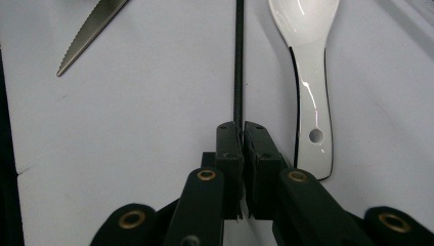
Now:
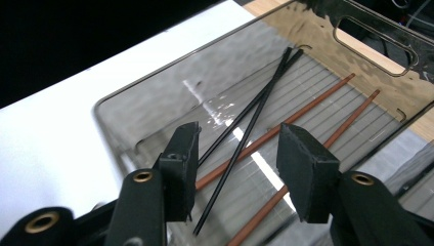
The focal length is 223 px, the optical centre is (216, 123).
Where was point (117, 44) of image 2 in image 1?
out of view
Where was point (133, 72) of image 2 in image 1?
out of view
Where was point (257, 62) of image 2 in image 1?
out of view
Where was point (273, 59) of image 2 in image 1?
out of view
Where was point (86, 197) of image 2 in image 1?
out of view
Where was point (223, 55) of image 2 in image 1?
out of view
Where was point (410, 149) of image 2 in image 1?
out of view
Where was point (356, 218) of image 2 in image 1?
on the gripper
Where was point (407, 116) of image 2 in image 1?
out of view
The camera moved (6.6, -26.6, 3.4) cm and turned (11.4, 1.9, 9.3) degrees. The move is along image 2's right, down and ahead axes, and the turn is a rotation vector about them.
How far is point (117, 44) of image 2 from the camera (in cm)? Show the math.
Same point in image 1: out of view, so can't triangulate
Estimated depth ≈ 36.8 cm
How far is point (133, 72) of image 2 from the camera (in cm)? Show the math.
Same point in image 1: out of view, so can't triangulate
Estimated depth ≈ 30.3 cm
